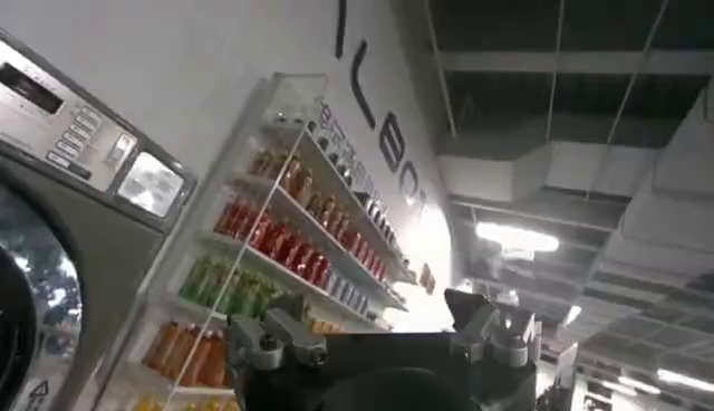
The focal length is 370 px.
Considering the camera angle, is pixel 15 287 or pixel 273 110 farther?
pixel 273 110

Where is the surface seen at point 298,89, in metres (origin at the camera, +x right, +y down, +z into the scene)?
(-0.306, -0.595, 1.792)

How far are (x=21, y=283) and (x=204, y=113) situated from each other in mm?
1184

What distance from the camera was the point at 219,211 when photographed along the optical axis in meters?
1.611

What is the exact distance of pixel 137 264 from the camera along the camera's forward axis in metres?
0.576

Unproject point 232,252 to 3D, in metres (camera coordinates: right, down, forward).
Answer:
(-0.538, 0.167, 1.542)

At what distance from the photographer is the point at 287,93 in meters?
1.776

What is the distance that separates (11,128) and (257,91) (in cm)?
140.6

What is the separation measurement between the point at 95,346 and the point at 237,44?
1.387 metres

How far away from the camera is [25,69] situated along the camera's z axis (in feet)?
1.341

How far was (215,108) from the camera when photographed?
1.551 m

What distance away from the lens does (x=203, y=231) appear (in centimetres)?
154.6

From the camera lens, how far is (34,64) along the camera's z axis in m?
0.415

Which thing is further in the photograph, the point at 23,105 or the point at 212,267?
the point at 212,267

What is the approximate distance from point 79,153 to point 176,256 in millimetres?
1141

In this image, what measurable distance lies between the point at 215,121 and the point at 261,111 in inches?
9.23

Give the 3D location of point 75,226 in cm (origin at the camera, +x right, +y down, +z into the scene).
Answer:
(-38.1, 1.8, 48.7)

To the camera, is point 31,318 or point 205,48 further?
point 205,48

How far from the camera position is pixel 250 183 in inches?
61.98

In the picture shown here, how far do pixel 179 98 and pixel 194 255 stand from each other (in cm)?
63.5

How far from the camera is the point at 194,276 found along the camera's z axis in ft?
5.050
